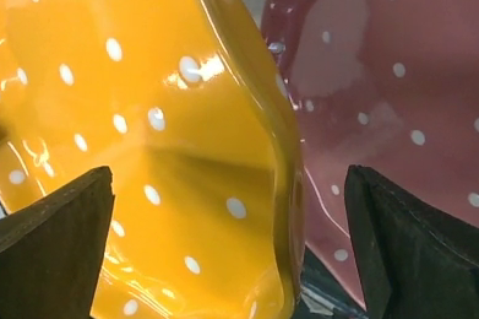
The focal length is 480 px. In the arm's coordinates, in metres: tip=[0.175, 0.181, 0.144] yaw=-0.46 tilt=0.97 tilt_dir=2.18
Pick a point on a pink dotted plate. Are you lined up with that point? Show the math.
Pink dotted plate: at (460, 60)
Where the gripper would land if it went straight down: (231, 176)
Error right in the picture ≈ 0.016 m
Error up in the picture ≈ 0.019 m
Picture right, in the arm's axes = (cos(yaw), sin(yaw)) = (cos(-0.46), sin(-0.46)) = (0.896, -0.444)
Picture up, in the arm's axes = (-sin(yaw), cos(yaw)) = (0.444, 0.896)
Move = error right × picture right + error up × picture up = 0.016 × (0.896, -0.444) + 0.019 × (0.444, 0.896) = (0.023, 0.010) m
Goal = tip + move = (0.175, 0.181) + (0.023, 0.010) = (0.198, 0.191) m
Distance to move = √(0.023² + 0.010²) = 0.025 m
Lined up (within 0.02 m)? 0.025 ≥ 0.02, so no
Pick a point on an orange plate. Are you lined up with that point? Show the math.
Orange plate: at (97, 42)
Where the gripper would land if it went straight down: (231, 176)
Error right in the picture ≈ -0.054 m
Error up in the picture ≈ 0.034 m
Picture right, in the arm's axes = (cos(yaw), sin(yaw)) = (cos(-0.46), sin(-0.46)) = (0.896, -0.444)
Picture up, in the arm's axes = (-sin(yaw), cos(yaw)) = (0.444, 0.896)
Move = error right × picture right + error up × picture up = -0.054 × (0.896, -0.444) + 0.034 × (0.444, 0.896) = (-0.033, 0.054) m
Goal = tip + move = (0.175, 0.181) + (-0.033, 0.054) = (0.142, 0.235) m
Distance to move = √((-0.033)² + 0.054²) = 0.063 m
Lined up (within 0.02 m)? 0.063 ≥ 0.02, so no
